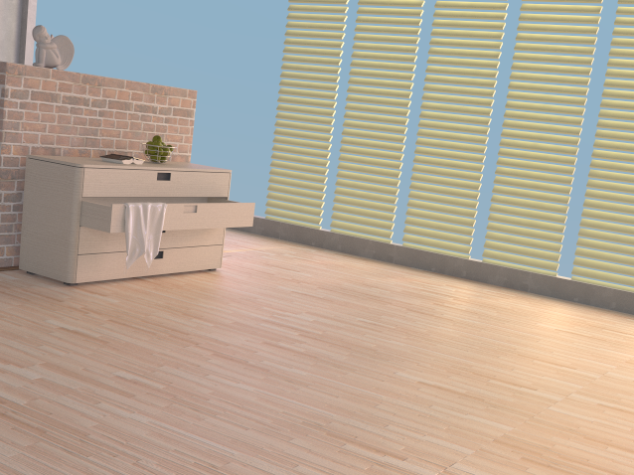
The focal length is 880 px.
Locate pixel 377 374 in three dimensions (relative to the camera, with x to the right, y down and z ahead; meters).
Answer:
(0.24, 0.54, 3.48)

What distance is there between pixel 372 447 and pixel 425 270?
12.4ft

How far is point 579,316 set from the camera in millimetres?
5282

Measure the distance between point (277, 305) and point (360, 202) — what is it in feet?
7.57

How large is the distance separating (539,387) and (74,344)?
1.86 meters

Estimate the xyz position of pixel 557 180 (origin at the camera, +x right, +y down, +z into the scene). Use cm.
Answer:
(160, -38, 584)

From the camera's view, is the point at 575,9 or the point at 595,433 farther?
the point at 575,9

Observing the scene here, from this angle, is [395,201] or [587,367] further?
[395,201]

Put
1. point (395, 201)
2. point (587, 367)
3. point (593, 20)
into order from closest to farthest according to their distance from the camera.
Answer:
1. point (587, 367)
2. point (593, 20)
3. point (395, 201)

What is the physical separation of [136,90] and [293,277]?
1.44m

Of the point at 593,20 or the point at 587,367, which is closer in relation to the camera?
the point at 587,367

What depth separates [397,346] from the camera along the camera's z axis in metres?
3.98

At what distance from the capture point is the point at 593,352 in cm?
435

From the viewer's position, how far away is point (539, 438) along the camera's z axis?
293cm

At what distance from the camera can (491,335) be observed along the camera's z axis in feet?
14.6

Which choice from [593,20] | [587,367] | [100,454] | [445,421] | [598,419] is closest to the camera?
[100,454]

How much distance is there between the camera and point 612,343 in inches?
182

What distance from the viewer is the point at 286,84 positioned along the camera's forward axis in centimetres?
701

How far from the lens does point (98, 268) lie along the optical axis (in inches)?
178

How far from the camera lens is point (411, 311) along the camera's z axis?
4810 millimetres

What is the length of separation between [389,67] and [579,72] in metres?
1.42

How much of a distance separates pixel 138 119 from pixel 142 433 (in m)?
2.98

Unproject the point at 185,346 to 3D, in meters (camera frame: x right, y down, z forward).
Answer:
(-0.53, 0.44, 3.54)
